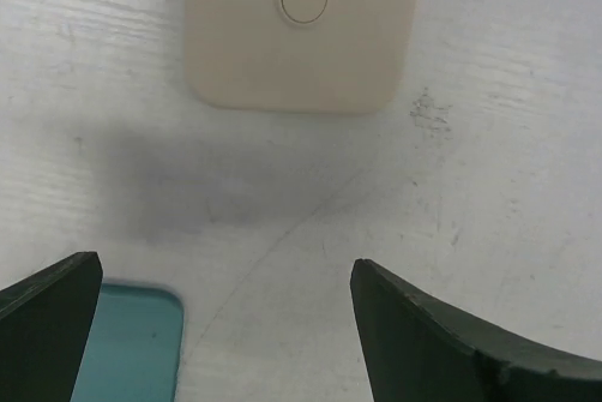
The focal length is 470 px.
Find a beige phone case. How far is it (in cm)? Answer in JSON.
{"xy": [302, 3], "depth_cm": 15.4}
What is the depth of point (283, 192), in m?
0.186
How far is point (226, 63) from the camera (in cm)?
15.9
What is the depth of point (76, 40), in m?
0.160
